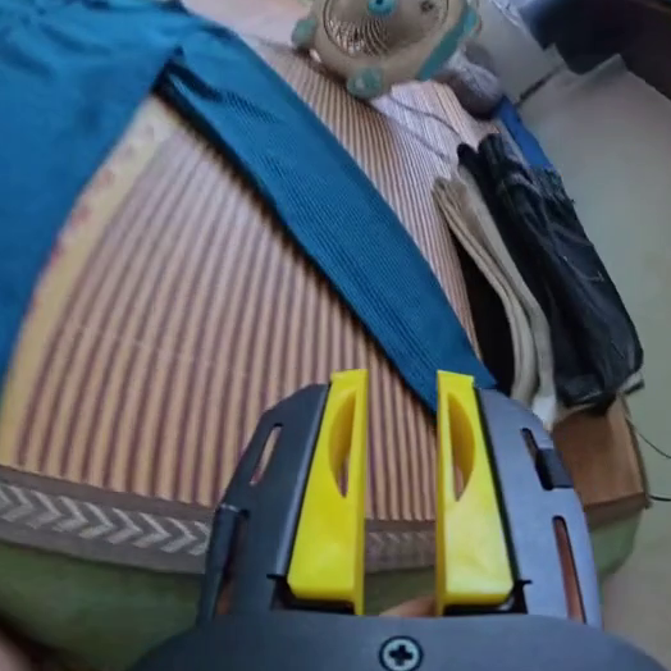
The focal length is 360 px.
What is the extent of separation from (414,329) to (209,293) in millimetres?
203

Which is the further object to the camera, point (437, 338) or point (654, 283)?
point (654, 283)

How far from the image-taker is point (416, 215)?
20.53 inches

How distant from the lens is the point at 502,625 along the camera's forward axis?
39 mm

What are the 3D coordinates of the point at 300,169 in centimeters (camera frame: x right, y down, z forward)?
(-4.4, -18.6, 38.9)

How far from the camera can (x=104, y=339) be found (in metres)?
0.204

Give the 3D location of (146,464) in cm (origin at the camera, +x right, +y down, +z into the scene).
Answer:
(-10.9, 6.7, 18.2)

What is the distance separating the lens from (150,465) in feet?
0.600

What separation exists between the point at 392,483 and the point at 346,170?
374 millimetres

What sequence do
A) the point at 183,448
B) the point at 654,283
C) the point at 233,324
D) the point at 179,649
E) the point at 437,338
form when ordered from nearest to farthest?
the point at 179,649 → the point at 183,448 → the point at 233,324 → the point at 437,338 → the point at 654,283

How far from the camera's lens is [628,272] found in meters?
0.949

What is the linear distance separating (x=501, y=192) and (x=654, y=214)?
978 millimetres

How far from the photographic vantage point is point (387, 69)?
2.048ft

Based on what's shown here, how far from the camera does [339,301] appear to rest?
0.328 m

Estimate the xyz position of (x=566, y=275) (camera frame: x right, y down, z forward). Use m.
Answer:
(0.284, -0.083, 0.387)

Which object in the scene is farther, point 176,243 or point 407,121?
point 407,121

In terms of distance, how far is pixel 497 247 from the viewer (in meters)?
0.465

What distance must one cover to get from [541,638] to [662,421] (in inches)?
45.86

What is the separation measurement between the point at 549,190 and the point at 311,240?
481 millimetres

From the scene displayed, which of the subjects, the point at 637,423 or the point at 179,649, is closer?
the point at 179,649

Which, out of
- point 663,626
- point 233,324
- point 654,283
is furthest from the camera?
point 654,283

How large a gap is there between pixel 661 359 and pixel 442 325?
937 millimetres

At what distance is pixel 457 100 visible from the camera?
1.313m
